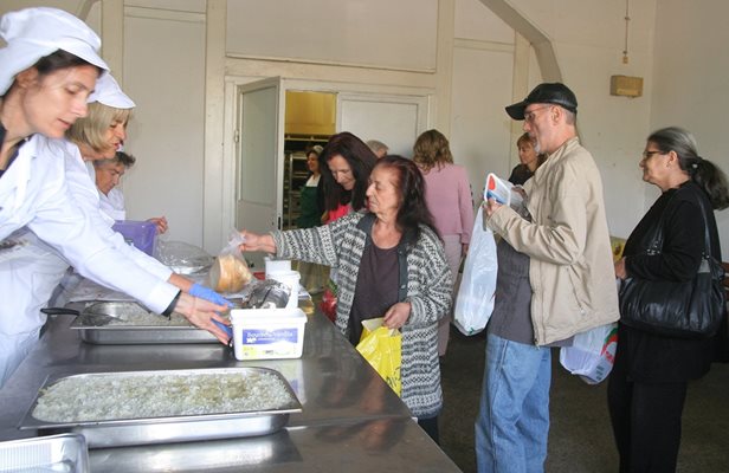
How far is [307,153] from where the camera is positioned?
6793mm

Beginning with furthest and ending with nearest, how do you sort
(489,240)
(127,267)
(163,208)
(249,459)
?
(163,208), (489,240), (127,267), (249,459)

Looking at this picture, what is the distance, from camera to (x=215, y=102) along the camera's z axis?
4.86m

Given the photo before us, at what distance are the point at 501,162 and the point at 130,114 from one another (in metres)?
3.89

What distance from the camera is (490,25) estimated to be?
5.49 m

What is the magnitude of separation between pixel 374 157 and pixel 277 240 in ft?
2.24

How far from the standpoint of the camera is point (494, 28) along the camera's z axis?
5504 mm

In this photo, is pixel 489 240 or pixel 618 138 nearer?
pixel 489 240

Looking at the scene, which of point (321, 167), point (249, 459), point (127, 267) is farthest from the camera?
point (321, 167)

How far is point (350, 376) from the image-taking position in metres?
1.61

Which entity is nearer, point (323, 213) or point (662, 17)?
point (323, 213)

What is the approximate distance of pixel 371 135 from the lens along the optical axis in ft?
17.3

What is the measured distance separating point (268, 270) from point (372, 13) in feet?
11.8

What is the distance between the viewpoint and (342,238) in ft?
7.72

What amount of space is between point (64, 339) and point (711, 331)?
6.91 feet

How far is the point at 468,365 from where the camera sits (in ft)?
13.8

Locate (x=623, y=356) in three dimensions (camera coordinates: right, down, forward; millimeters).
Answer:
(977, 454, 2520)

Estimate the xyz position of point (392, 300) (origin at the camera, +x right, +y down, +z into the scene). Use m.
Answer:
(0.09, 0.21, 2.21)

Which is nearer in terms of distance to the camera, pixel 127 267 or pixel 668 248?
pixel 127 267

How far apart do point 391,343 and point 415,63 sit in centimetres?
372

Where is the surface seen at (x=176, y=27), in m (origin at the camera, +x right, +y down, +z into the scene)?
(-1.33, -1.48, 4.73)

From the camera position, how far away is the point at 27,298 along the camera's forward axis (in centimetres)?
189

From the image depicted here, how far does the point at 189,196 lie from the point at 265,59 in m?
1.16
